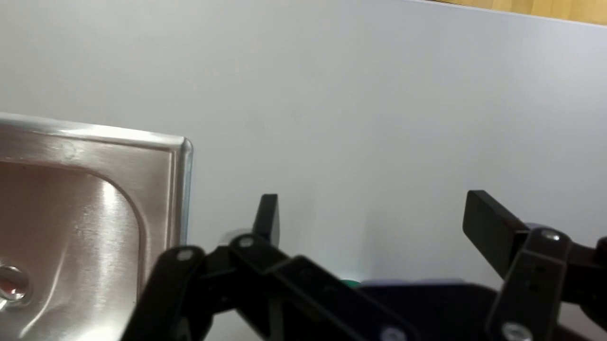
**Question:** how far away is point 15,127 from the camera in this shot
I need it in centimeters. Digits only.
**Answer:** 24.4

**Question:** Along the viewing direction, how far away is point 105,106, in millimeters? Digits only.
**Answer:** 241

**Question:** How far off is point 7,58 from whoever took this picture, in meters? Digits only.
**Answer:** 0.236

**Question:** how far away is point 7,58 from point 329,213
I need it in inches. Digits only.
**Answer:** 9.6

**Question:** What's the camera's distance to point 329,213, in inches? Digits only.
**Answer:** 10.0

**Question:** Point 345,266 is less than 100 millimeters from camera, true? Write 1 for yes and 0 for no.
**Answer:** 0

